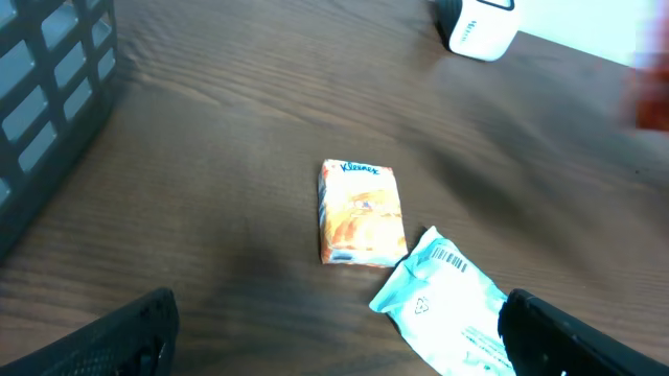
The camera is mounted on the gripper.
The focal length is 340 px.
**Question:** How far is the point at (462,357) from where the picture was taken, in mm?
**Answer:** 197

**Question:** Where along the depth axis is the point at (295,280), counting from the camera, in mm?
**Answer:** 214

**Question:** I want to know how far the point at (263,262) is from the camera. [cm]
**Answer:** 21.5

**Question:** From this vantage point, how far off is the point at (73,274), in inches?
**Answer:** 7.1

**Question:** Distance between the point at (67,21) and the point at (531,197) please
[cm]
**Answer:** 36.8

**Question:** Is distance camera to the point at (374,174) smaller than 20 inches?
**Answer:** Yes

